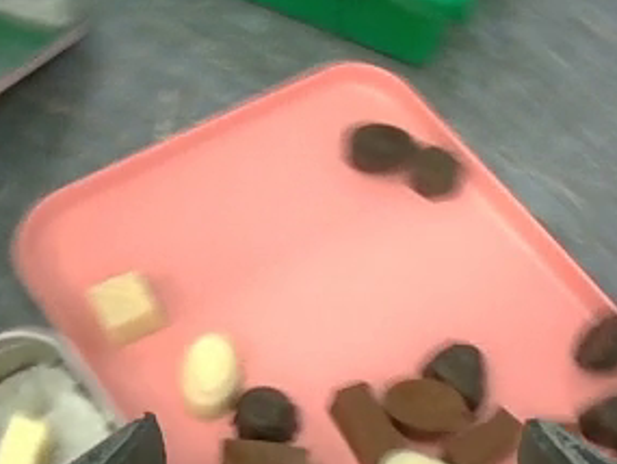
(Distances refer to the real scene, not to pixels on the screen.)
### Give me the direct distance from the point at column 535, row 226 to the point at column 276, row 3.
19.7 cm

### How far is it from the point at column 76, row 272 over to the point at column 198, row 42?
16.0 cm

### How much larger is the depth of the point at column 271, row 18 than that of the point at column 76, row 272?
10.8 cm

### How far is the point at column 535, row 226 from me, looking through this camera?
41.6 cm

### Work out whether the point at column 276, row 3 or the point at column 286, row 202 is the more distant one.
the point at column 276, row 3

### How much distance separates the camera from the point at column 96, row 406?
33.5 cm

